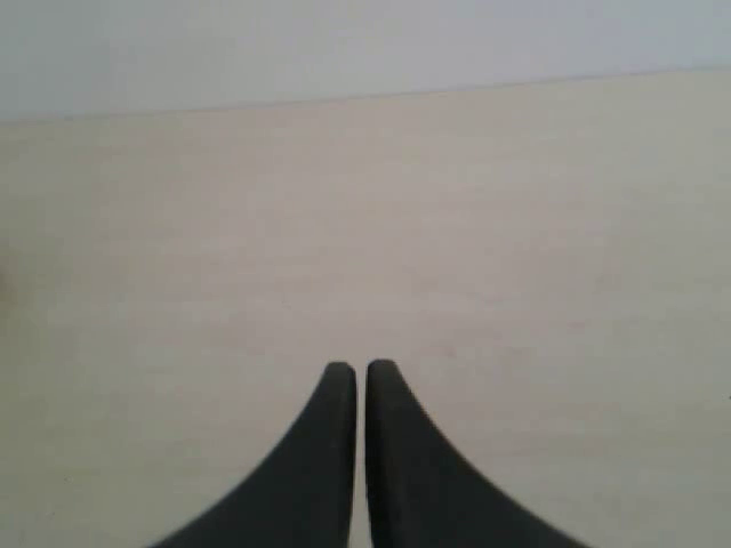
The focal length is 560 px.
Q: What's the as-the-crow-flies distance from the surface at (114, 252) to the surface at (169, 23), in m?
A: I get 0.296 m.
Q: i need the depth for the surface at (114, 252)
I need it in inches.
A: The surface at (114, 252) sits about 18.7 in away.
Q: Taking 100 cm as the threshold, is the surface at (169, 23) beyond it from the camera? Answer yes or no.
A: no
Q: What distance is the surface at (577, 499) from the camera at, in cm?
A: 27.0 cm.
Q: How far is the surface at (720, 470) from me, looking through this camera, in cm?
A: The surface at (720, 470) sits about 27.2 cm away.
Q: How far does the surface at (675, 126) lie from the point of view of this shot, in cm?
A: Estimated at 52.5 cm.
